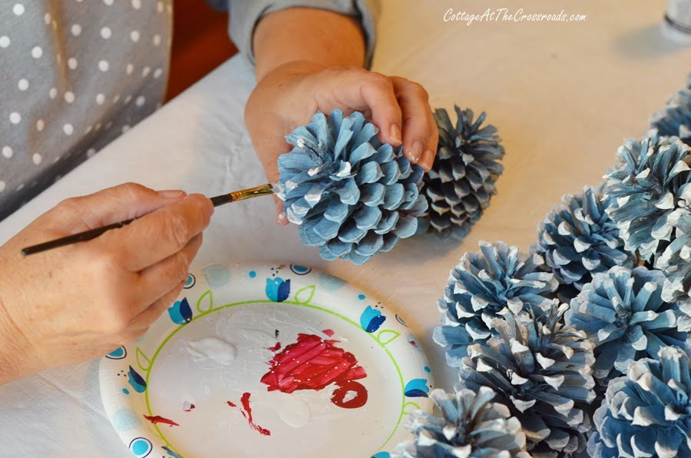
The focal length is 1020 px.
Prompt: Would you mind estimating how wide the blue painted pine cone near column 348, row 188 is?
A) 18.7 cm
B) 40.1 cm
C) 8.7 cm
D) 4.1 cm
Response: C

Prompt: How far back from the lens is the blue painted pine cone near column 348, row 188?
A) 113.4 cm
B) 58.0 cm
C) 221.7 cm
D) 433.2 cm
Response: B

